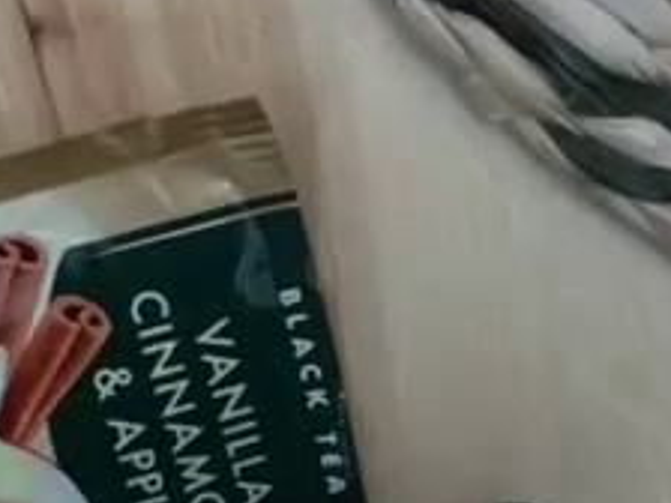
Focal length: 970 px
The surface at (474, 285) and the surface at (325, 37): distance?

~2.7 centimetres

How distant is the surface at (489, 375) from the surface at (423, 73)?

Around 3.0 centimetres, point to point.

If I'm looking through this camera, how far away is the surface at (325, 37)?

Somewhere near 9.2 centimetres.

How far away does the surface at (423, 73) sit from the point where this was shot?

Depth: 9.2 centimetres.

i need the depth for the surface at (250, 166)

Roughly 9.0 centimetres.

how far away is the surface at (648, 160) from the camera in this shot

It's about 9.0 centimetres away.

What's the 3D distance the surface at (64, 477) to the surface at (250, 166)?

They're about 3.5 centimetres apart.

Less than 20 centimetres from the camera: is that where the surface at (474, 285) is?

Yes

